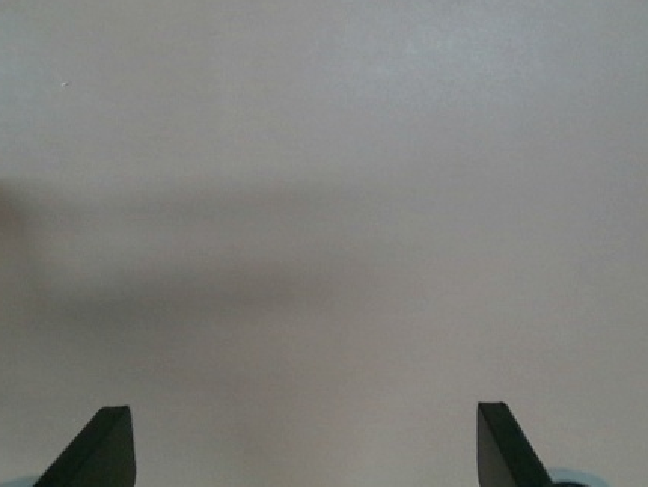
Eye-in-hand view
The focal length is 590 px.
Question: How far back from the lens is the spot at pixel (321, 143), in centimeters?
Answer: 59.5 cm

Question: 100 cm: is the spot at pixel (104, 187) farther than that from the camera? True or false?
Answer: False

Question: So which is further, the spot at pixel (510, 454) or the spot at pixel (155, 23)?
Answer: The spot at pixel (155, 23)

Question: The spot at pixel (410, 395) is how far from the camera, in centimeters?
Answer: 65.4 cm

Question: Estimate the camera's range to the spot at pixel (583, 195). (in centimeters)
Answer: 59.3 cm

Question: Along the viewing direction, how far away is the spot at pixel (442, 71), in centimeters?
Answer: 57.2 cm

